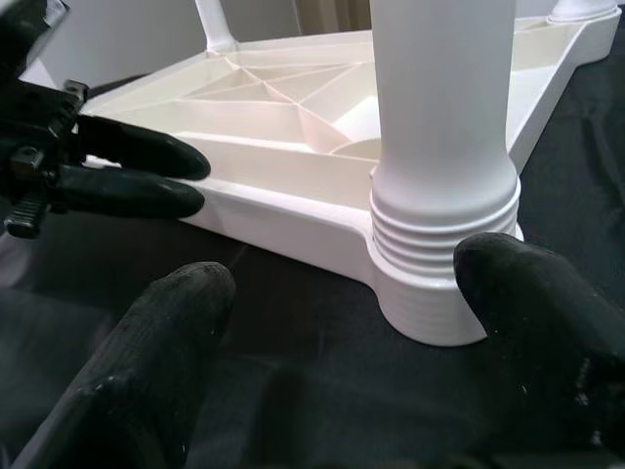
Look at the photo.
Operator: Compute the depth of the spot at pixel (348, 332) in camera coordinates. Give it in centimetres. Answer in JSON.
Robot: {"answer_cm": 16.3}
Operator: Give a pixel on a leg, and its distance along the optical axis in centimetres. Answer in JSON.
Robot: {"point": [445, 265], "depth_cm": 12.2}
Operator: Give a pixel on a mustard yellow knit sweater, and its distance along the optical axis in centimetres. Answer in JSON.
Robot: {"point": null, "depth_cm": null}
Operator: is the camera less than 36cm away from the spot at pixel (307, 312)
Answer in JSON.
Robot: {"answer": true}
